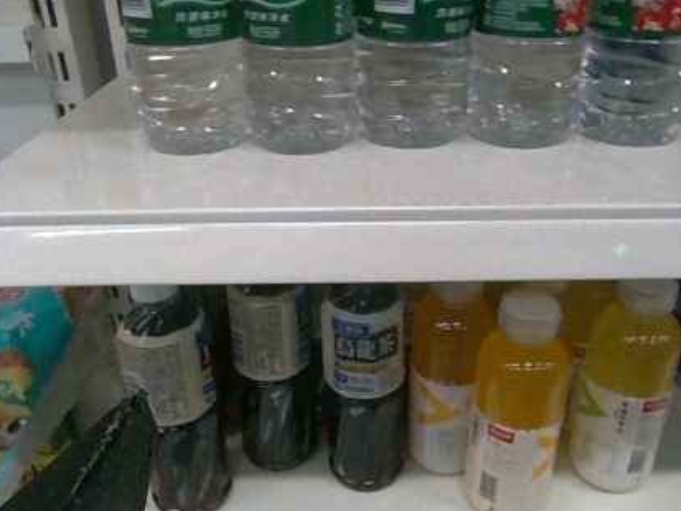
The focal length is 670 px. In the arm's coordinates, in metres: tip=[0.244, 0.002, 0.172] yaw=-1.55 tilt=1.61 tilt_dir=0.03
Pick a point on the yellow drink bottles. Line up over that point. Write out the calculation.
Yellow drink bottles: at (520, 399)
Going straight down, the gripper lands: below the image
Error right in the image ≈ 0.096 m
Error up in the image ≈ 0.279 m
Image right, in the arm's axes = (cos(yaw), sin(yaw)) = (cos(-1.55), sin(-1.55)) = (0.021, -1.000)
Image up, in the arm's axes = (-sin(yaw), cos(yaw)) = (1.000, 0.021)
Move = error right × image right + error up × image up = 0.096 × (0.021, -1.000) + 0.279 × (1.000, 0.021) = (0.281, -0.090) m
Goal = tip + move = (0.244, 0.002) + (0.281, -0.090) = (0.525, -0.088) m
Distance to move = √(0.281² + (-0.090)²) = 0.295 m
Already lined up (within 0.02 m)? 0.295 ≥ 0.02, so no
